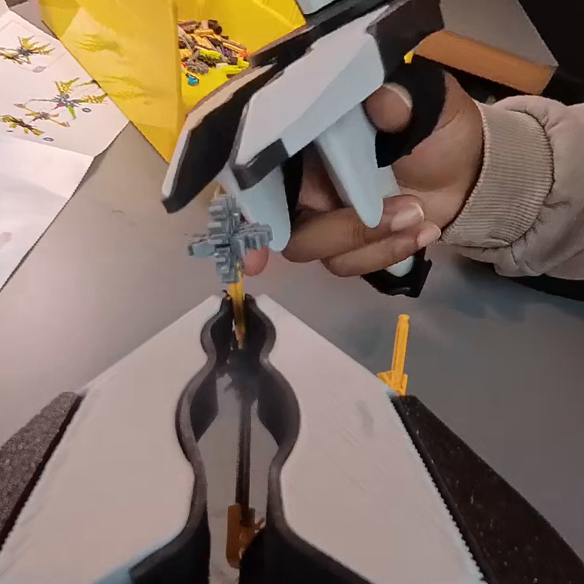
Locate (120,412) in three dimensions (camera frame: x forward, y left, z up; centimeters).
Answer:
(8.7, 3.1, -2.2)

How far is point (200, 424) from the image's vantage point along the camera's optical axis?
0.100 meters

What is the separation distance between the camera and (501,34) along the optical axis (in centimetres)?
68.5

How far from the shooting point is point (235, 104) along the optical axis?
0.591ft

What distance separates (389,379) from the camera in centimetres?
25.5

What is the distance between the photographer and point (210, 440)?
8.37 inches

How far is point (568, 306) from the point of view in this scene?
1.251 ft

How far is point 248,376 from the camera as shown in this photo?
24.5 centimetres

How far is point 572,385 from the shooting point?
315 mm

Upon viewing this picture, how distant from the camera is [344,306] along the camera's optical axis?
310mm
